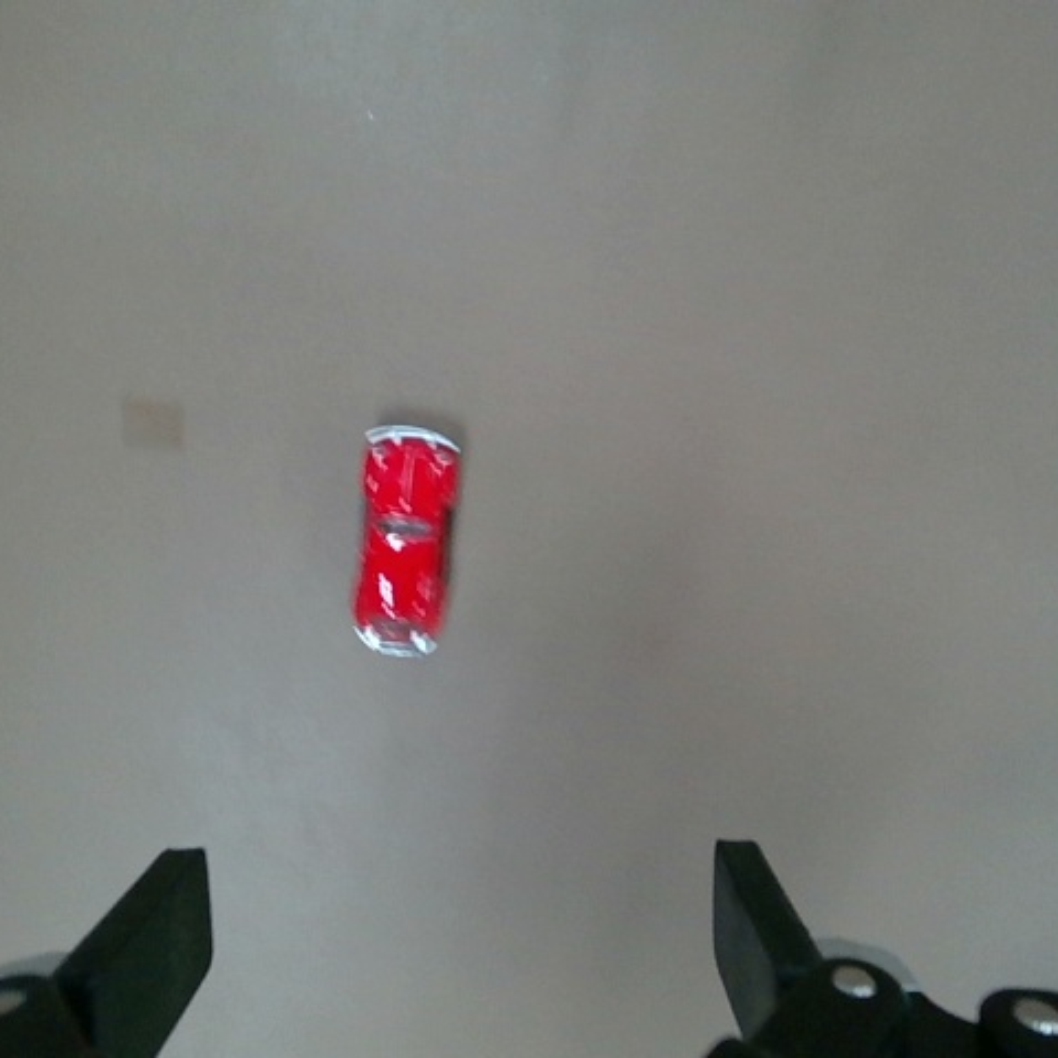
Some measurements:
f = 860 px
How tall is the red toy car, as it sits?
22 millimeters
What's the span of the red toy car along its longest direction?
119 millimeters
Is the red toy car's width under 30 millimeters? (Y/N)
N
